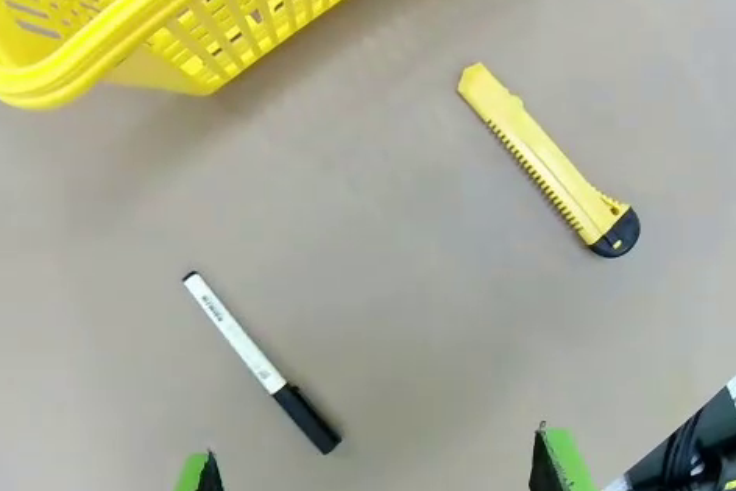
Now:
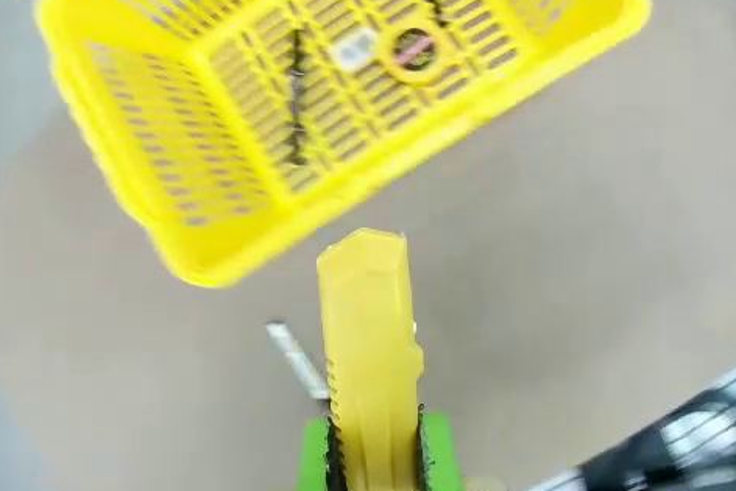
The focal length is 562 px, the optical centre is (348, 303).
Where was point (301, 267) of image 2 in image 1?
[227, 177]
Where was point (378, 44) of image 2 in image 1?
out of view
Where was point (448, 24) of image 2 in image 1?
out of view
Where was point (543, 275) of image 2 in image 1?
[597, 155]
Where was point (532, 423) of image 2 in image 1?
[606, 385]
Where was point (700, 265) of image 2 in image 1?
out of view
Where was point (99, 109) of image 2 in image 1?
out of view
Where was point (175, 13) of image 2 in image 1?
out of view
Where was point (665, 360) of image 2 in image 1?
out of view
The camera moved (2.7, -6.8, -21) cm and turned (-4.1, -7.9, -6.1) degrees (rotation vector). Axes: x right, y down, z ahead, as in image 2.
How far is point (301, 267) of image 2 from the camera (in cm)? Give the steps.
Same point in image 1: (227, 177)
Lens distortion: small
Without the rotation = (227, 177) rotated by (4.1, 7.9, 6.1) degrees = (321, 129)
Parallax in y = 129 − 267 = -138 px
Pixels from centre = 129 − 303 = -174 px
Depth = (focal length × move down − pixels from centre × move ahead) / parallax = (562 × (-6.8) − (-174) × (-21)) / (-138) = (-3821.6 − 3654) / (-138) = -7475.6 / (-138) = 54.2 cm
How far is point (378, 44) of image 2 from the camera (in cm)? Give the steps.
Same point in image 1: out of view, so can't triangulate
Estimated depth ≈ 45.7 cm
